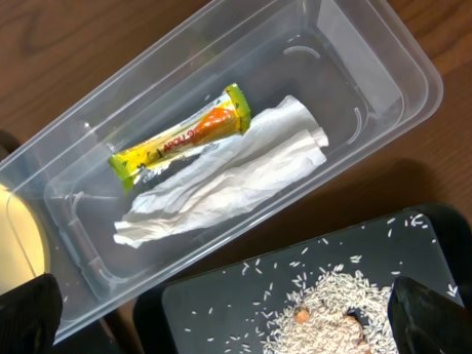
**Along the direction of approach, how far does the black tray at pixel x=434, y=247 lie ahead of the tips?**
around 15.2 cm

**side-to-side offset of the black tray at pixel x=434, y=247 from fingertips**
17.3 cm to the right

